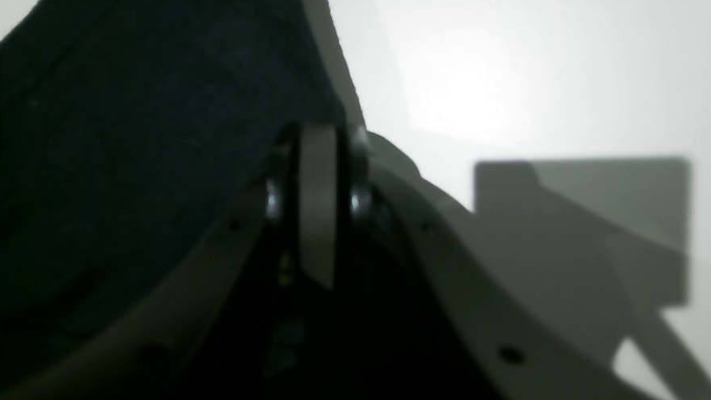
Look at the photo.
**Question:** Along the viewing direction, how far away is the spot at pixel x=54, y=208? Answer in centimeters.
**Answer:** 16.0

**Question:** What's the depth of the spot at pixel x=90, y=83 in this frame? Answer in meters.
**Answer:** 0.150

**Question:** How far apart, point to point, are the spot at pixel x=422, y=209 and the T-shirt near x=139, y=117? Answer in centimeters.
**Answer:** 11.2

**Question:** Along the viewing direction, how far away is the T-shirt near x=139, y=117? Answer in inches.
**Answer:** 5.9

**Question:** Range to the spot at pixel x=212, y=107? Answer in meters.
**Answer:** 0.144

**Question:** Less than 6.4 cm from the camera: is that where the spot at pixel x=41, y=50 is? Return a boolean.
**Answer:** False

